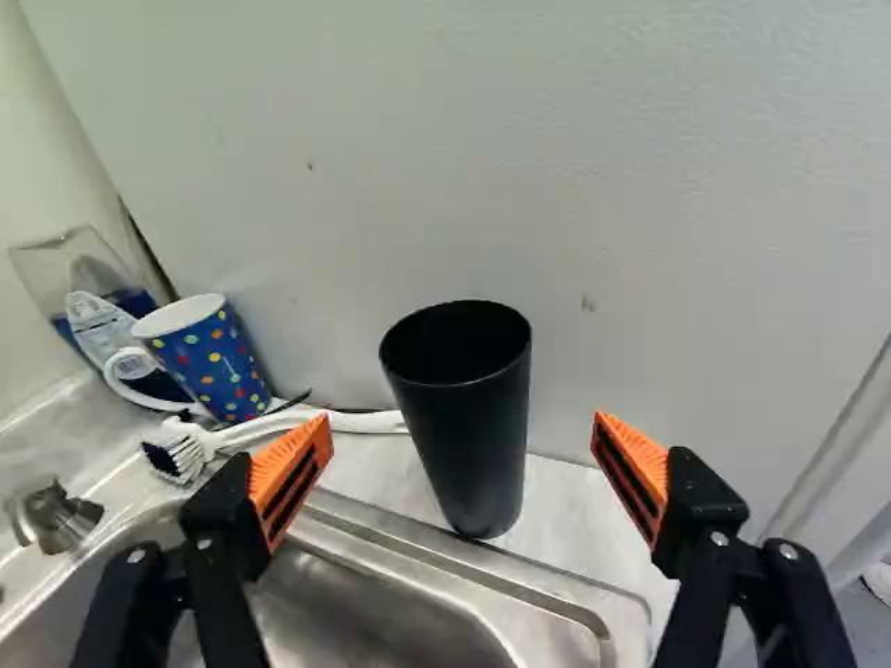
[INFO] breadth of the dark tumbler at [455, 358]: 7.1 centimeters
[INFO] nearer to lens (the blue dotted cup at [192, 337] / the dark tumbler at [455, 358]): The dark tumbler
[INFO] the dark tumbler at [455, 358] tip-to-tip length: 16.6 centimeters
